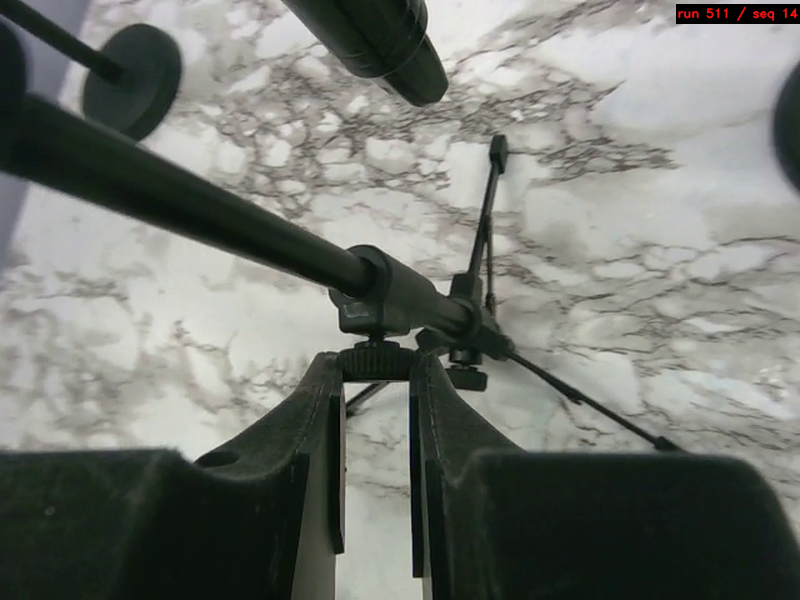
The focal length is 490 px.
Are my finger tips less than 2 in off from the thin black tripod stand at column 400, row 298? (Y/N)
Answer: Y
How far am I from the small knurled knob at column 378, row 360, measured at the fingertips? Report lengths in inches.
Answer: 0.8 in
